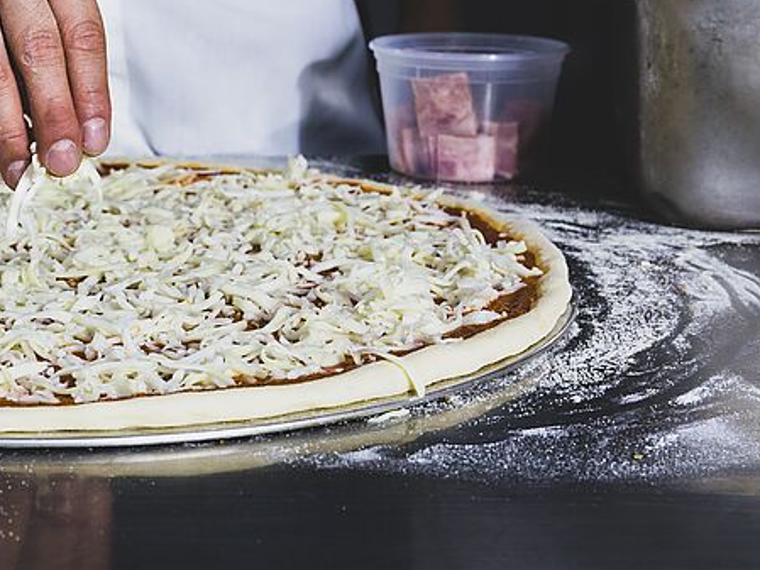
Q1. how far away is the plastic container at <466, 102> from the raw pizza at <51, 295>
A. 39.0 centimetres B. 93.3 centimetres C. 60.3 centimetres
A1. A

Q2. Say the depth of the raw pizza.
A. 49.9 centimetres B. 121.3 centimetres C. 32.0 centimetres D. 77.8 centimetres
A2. B

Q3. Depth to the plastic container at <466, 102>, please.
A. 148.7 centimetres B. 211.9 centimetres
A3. A

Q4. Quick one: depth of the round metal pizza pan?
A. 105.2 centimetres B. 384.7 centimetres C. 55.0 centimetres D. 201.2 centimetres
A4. A

